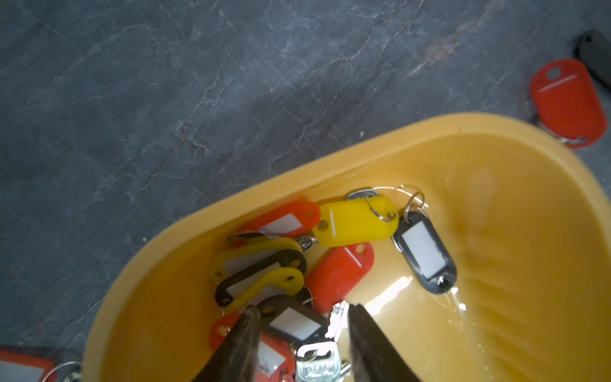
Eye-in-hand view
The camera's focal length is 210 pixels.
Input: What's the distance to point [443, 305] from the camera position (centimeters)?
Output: 12.6 cm.
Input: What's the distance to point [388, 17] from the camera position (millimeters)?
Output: 127 mm.
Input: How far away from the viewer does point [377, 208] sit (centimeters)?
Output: 11.6 cm.
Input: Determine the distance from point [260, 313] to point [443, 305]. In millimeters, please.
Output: 106 mm.
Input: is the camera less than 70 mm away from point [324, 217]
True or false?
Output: False.
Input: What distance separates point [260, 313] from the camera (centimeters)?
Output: 10.0 cm.
